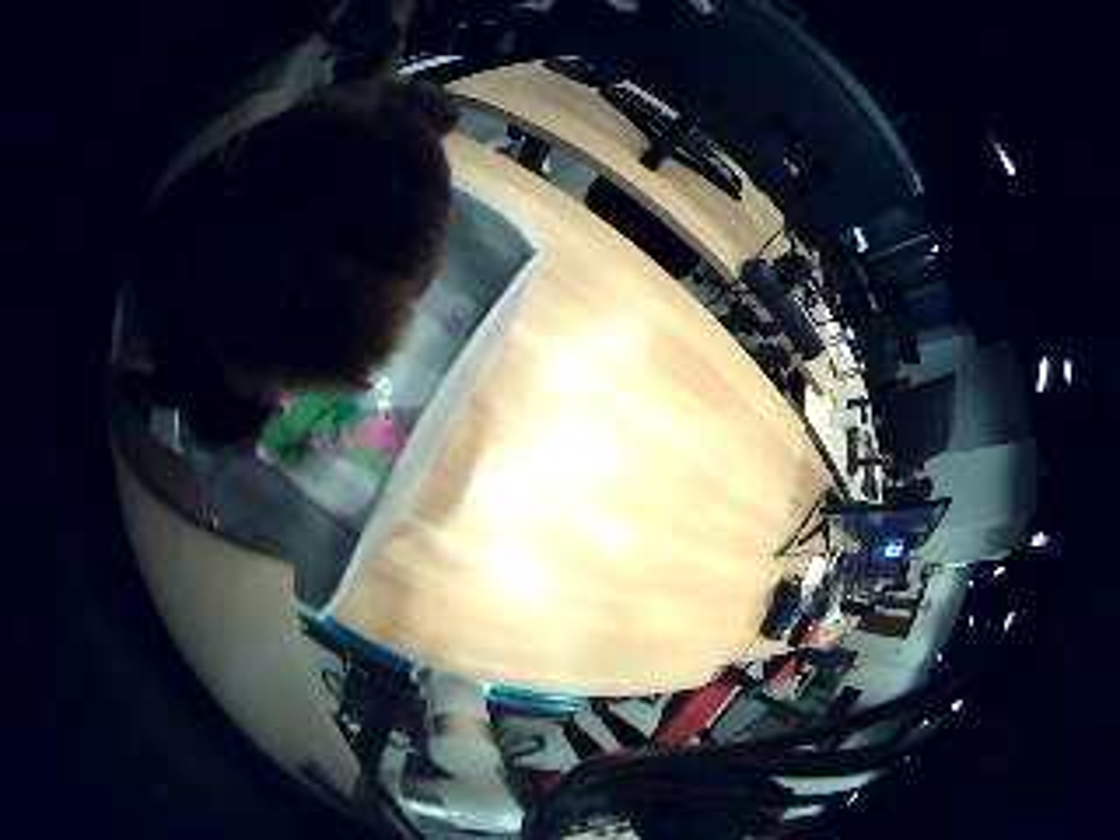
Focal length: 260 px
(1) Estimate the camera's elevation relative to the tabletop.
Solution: It's 33.2cm up.
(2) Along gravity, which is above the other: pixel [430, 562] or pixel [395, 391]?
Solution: It's pixel [395, 391].
